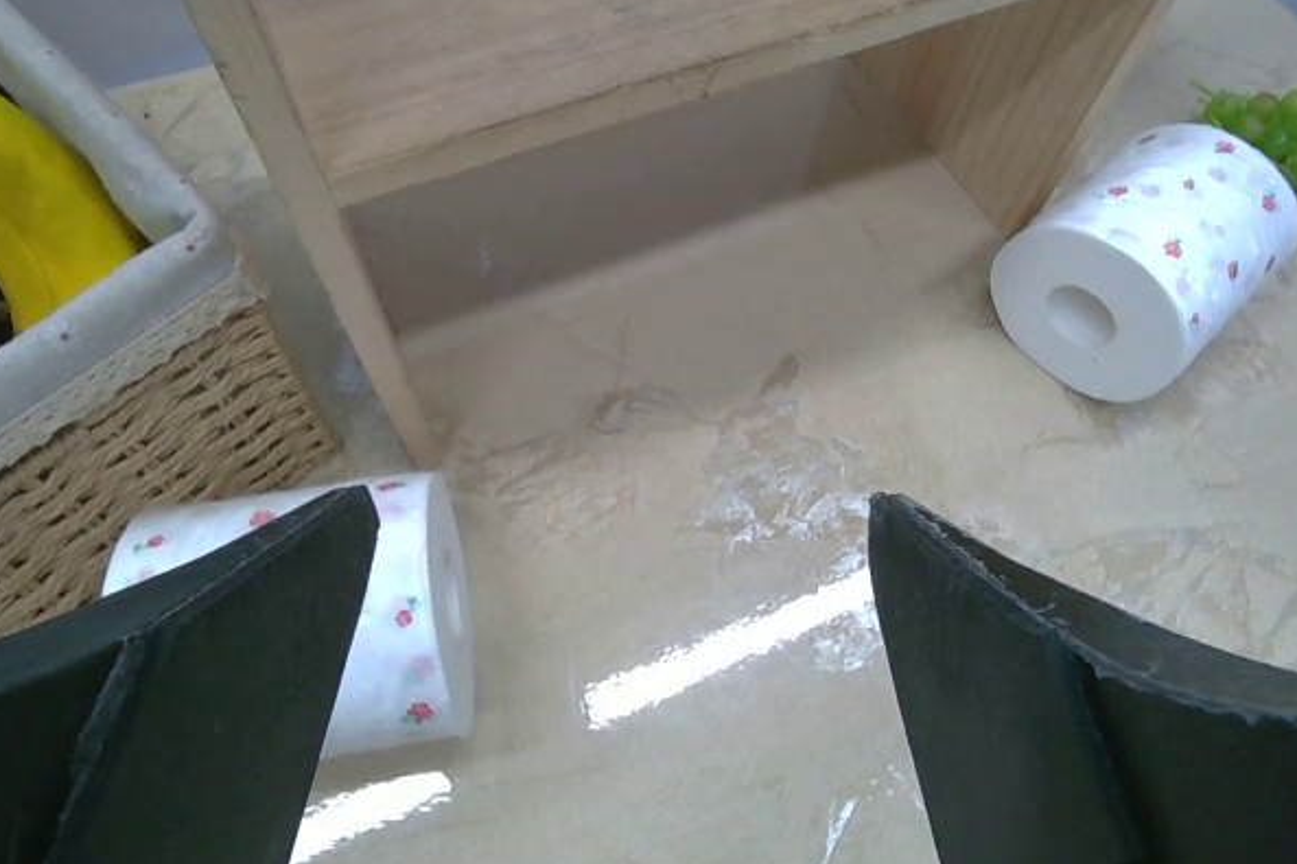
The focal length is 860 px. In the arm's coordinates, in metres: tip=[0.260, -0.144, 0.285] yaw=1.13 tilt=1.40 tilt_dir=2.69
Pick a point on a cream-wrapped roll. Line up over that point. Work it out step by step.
Cream-wrapped roll: at (405, 683)
Where the gripper would land: (624, 752)
Error right in the picture ≈ -0.079 m
Error up in the picture ≈ 0.010 m
Picture right, in the arm's axes = (cos(yaw), sin(yaw)) = (cos(1.13), sin(1.13)) = (0.427, 0.904)
Picture up, in the arm's axes = (-sin(yaw), cos(yaw)) = (-0.904, 0.427)
Move = error right * picture right + error up * picture up = -0.079 * (0.427, 0.904) + 0.010 * (-0.904, 0.427) = (-0.043, -0.067) m
New position = tip + move = (0.260, -0.144) + (-0.043, -0.067) = (0.217, -0.211) m
Length of the move = sqrt((-0.043)^2 + (-0.067)^2) = 0.080 m
Lined up already (within 0.02 m)? 0.080 >= 0.02, so no
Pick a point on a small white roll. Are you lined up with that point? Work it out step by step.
Small white roll: at (1136, 267)
Where the gripper would land: (624, 752)
Error right in the picture ≈ 0.242 m
Error up in the picture ≈ 0.197 m
Picture right, in the arm's axes = (cos(yaw), sin(yaw)) = (cos(1.13), sin(1.13)) = (0.427, 0.904)
Picture up, in the arm's axes = (-sin(yaw), cos(yaw)) = (-0.904, 0.427)
Move = error right * picture right + error up * picture up = 0.242 * (0.427, 0.904) + 0.197 * (-0.904, 0.427) = (-0.075, 0.303) m
New position = tip + move = (0.260, -0.144) + (-0.075, 0.303) = (0.185, 0.159) m
Length of the move = sqrt((-0.075)^2 + 0.303^2) = 0.312 m
Lined up (within 0.02 m)? 0.312 >= 0.02, so no
